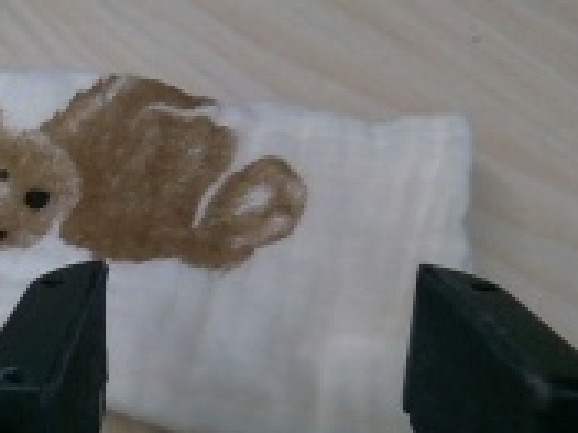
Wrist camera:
Query: how much behind the spot at pixel (325, 183) is the spot at pixel (493, 8)
Answer in mm. Digits only.
Result: 53
Query: Is the spot at pixel (487, 398) located more distant from the camera compared to the spot at pixel (120, 424)?
Result: No
Query: How far do you reckon the spot at pixel (186, 375) is from the spot at pixel (143, 38) (mm)? Digits only.
Result: 93
Query: Say the depth of the spot at pixel (143, 38). Answer in mm. Digits only.
Result: 184
Query: How far are the spot at pixel (487, 398) and the spot at pixel (120, 424) from each other (mm)? Digits only.
Result: 80
Query: Looking at this photo, what's the depth of the spot at pixel (186, 375) (mm)? Digits only.
Result: 133
Query: Distance from camera to the spot at pixel (143, 163): does it exceed 330 millimetres?
Result: No
